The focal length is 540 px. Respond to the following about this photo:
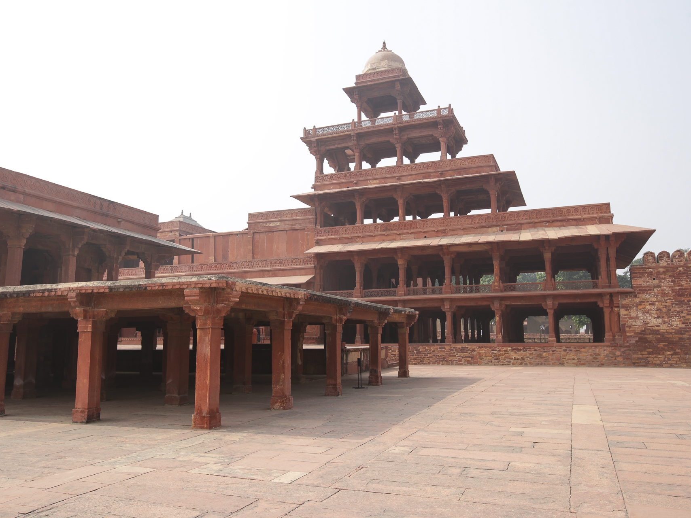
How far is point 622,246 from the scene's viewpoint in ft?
91.2

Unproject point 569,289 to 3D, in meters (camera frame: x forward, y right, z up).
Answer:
(26.01, 10.67, -1.47)

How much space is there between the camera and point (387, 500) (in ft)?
17.1

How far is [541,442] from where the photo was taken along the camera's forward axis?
7.88 meters

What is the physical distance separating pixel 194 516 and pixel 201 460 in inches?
84.8

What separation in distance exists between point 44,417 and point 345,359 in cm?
1177

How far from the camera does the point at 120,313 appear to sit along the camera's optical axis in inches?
527

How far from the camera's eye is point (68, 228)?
19181 millimetres

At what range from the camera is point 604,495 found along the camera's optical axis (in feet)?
17.7

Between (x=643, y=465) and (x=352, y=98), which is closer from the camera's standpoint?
(x=643, y=465)

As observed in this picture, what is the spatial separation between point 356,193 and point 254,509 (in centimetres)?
2802

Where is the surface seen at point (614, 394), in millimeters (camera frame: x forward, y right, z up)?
(13859, 6812, -3426)

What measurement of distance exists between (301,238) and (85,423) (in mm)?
24032

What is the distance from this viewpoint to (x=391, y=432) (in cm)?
878

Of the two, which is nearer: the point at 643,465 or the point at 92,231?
the point at 643,465

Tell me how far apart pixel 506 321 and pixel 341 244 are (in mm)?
9961

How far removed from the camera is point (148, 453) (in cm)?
730

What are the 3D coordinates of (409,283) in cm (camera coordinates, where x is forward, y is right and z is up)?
(4124, 488, -182)

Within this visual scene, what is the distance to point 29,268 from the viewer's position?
21478 mm

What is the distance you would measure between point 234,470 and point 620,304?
23466 mm

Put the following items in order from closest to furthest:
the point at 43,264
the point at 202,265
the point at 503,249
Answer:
the point at 43,264
the point at 503,249
the point at 202,265

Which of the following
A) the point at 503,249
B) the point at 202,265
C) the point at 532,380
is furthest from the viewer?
the point at 202,265

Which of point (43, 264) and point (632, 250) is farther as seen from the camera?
point (632, 250)
